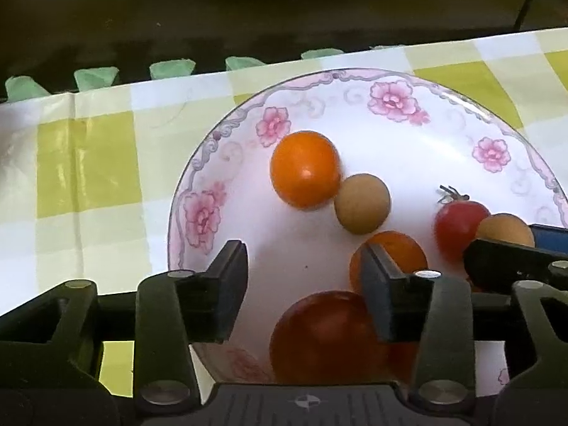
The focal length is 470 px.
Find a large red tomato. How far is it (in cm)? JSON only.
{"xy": [324, 340], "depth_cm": 14.1}
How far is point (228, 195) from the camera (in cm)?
19.8
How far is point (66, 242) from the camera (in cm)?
19.0
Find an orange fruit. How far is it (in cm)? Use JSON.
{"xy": [306, 160], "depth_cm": 20.1}
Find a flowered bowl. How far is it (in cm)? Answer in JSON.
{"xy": [404, 129], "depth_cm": 23.5}
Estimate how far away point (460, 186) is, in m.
0.226
